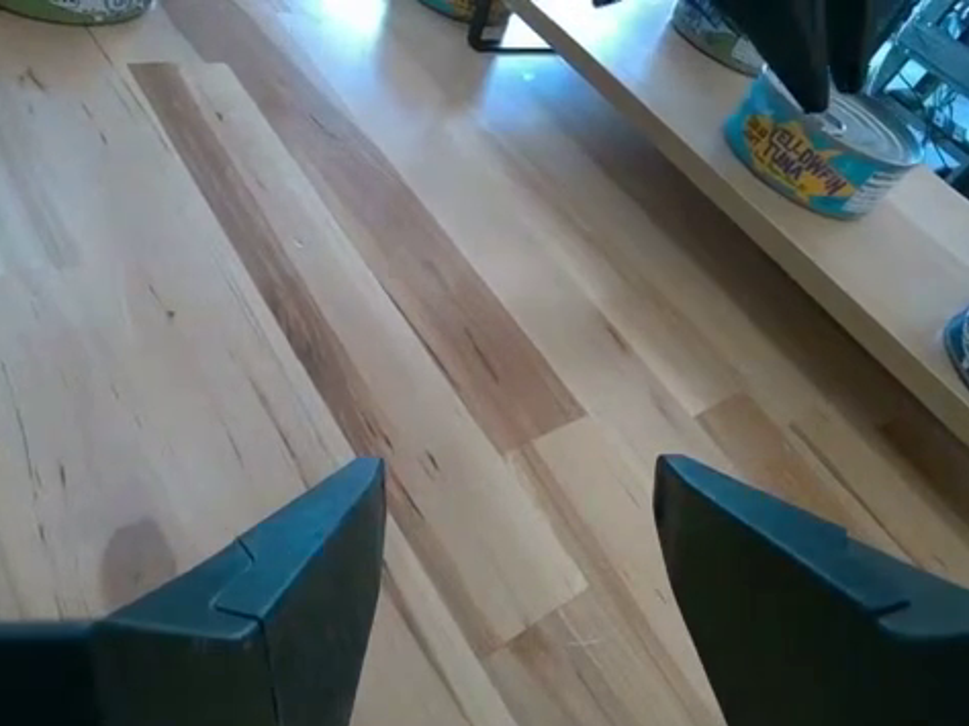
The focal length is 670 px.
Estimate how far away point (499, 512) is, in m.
0.205
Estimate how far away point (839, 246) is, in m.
0.299
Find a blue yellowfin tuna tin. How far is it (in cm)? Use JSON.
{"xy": [828, 156], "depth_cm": 29.2}
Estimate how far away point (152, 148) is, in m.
0.255
